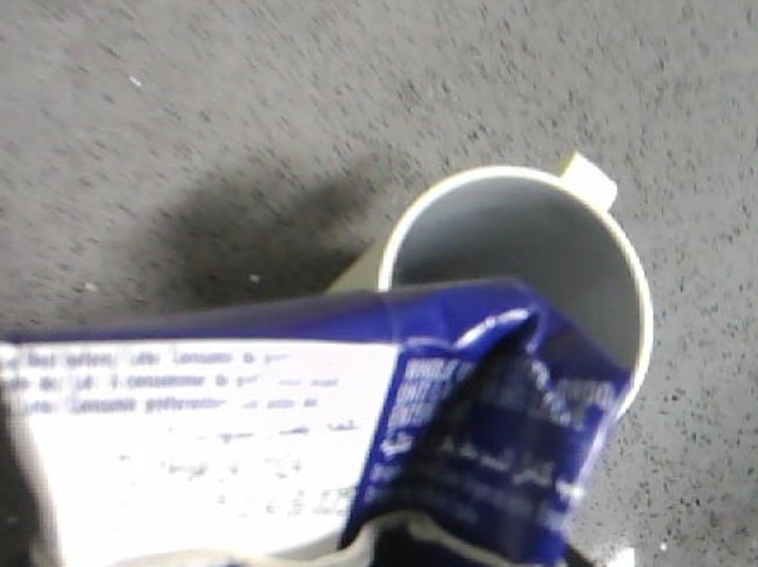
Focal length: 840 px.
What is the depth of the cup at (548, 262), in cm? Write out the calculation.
Real span ~ 7.3 cm
Endpoints: (413, 204), (652, 306)
Span in pixels = sqrt((652 - 413)**2 + (306 - 204)**2) = 260 px
Distance = focal length * real span / span in pixels = 840 * 7.3 / 260 = 23.6 cm
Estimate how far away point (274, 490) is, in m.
0.079
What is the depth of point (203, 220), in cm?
32.7
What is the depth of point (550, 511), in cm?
7.7
